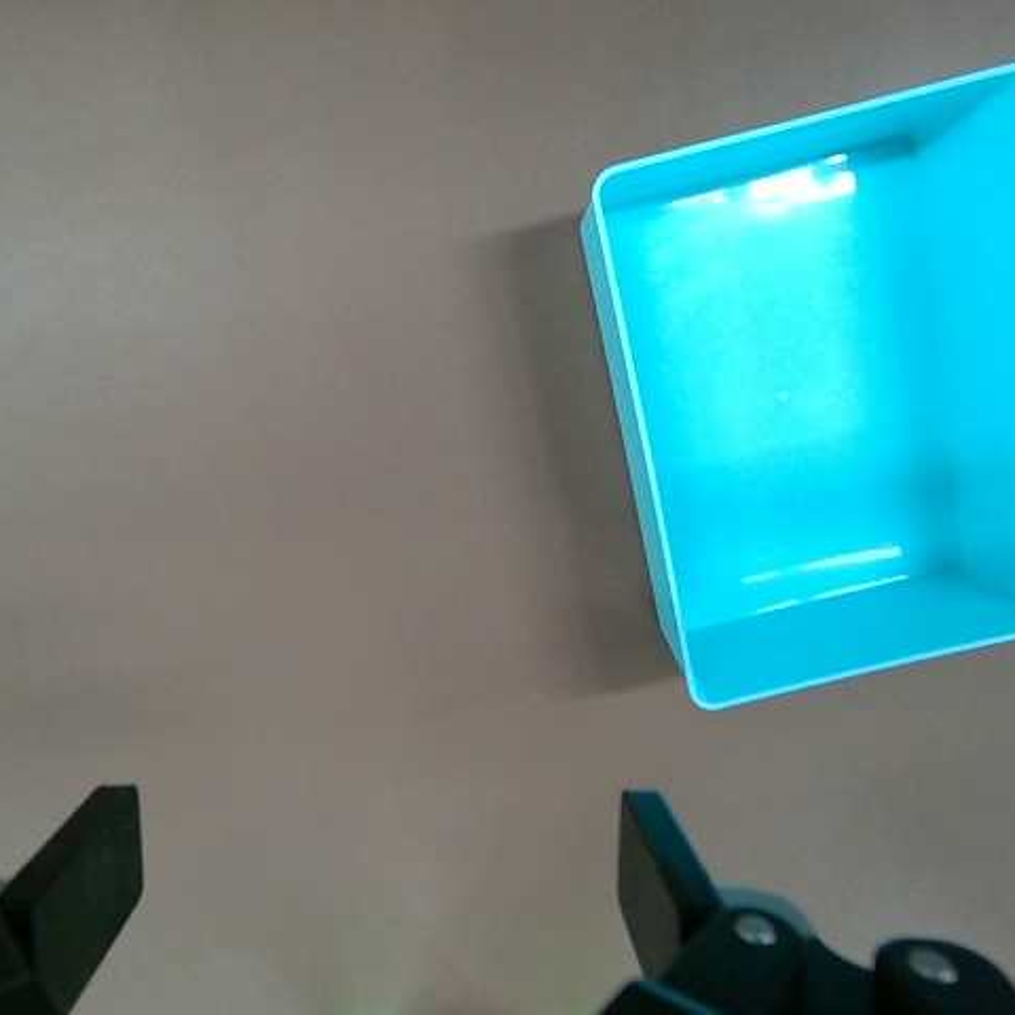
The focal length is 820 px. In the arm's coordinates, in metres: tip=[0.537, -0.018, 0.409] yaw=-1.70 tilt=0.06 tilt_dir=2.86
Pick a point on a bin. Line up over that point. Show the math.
Bin: at (859, 648)
Where the gripper would land: (424, 492)
Offset right in the picture ≈ 0.270 m
Offset up in the picture ≈ -0.087 m
Picture right, in the arm's axes = (cos(yaw), sin(yaw)) = (cos(-1.70), sin(-1.70)) = (-0.129, -0.992)
Picture up, in the arm's axes = (-sin(yaw), cos(yaw)) = (0.992, -0.129)
Move = offset right * picture right + offset up * picture up = 0.270 * (-0.129, -0.992) + (-0.087) * (0.992, -0.129) = (-0.121, -0.257) m
New position = tip + move = (0.537, -0.018) + (-0.121, -0.257) = (0.416, -0.275) m
Distance to move = sqrt((-0.121)^2 + (-0.257)^2) = 0.284 m
Lined up already (within 0.02 m)? 0.284 >= 0.02, so no
